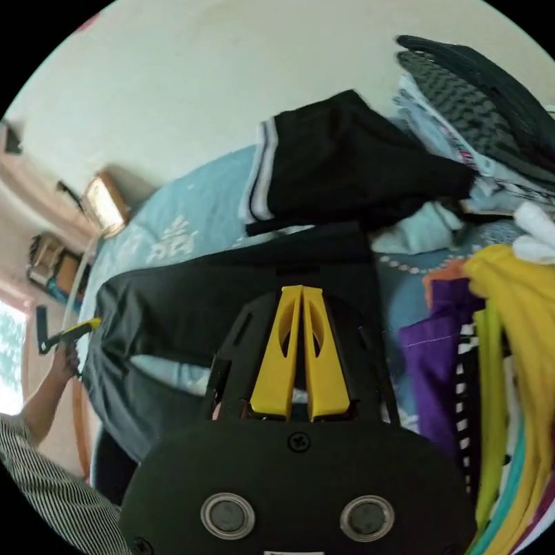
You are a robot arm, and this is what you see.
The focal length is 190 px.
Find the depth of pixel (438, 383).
11.8 cm from the camera.
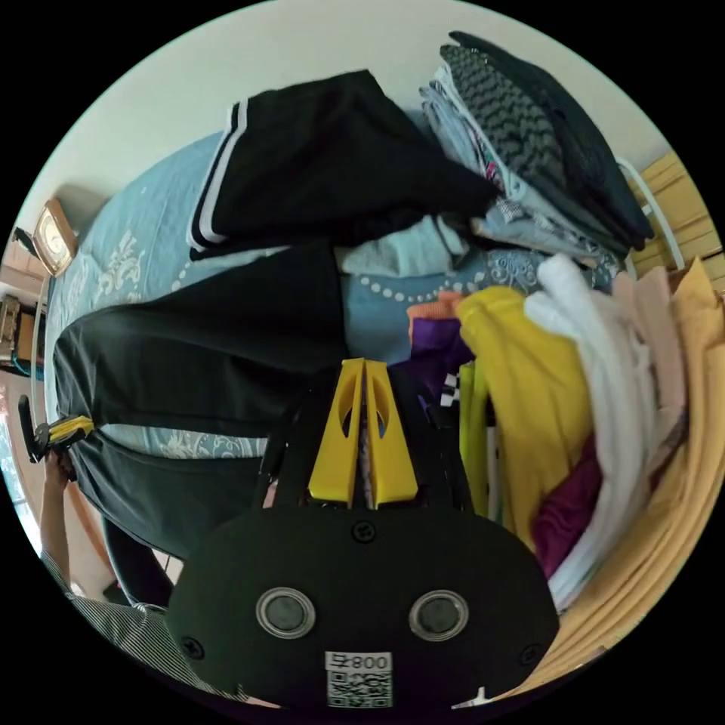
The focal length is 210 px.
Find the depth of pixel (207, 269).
22.6 cm from the camera.
